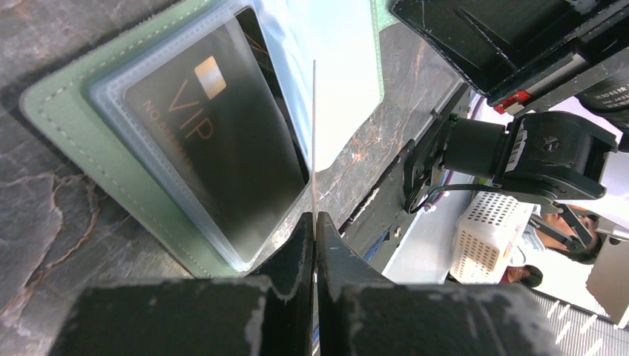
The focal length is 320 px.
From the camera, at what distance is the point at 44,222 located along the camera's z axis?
3.30 inches

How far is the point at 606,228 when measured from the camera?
0.784 metres

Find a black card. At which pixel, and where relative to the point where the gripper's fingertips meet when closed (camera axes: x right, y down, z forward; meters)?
(216, 147), offset (-0.033, -0.029, -0.040)

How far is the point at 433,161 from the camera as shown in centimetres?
33.9

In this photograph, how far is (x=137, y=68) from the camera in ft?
0.278

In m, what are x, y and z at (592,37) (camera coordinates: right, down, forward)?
(0.132, -0.069, 0.154)

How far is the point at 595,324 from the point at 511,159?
16.116 feet

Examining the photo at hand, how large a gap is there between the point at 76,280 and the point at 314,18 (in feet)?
0.422

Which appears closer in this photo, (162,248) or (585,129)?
(162,248)

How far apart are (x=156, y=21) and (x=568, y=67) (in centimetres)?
18.7

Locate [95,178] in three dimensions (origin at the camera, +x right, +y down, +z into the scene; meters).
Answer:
(-0.064, 0.000, 0.090)

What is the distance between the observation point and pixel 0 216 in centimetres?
7.7

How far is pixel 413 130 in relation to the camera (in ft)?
1.009

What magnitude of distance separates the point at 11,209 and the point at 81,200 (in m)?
0.014

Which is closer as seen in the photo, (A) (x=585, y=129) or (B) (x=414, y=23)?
(B) (x=414, y=23)

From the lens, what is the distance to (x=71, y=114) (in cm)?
8.2

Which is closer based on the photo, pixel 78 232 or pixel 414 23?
pixel 78 232

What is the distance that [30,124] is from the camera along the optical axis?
0.251 ft
